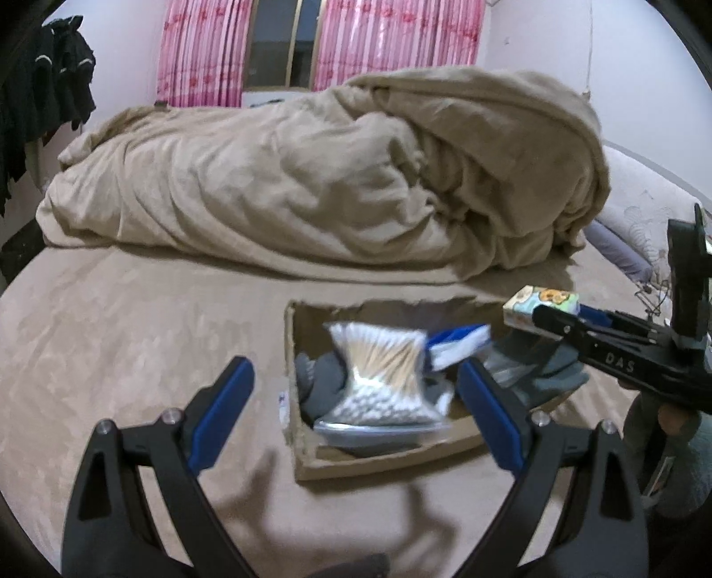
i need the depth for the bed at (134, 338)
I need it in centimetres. 22.0 centimeters
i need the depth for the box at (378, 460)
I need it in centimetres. 12.3 centimeters
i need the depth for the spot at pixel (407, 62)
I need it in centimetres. 187.1 centimeters
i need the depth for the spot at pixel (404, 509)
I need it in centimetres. 14.7 centimeters
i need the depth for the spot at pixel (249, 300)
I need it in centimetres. 30.1 centimeters
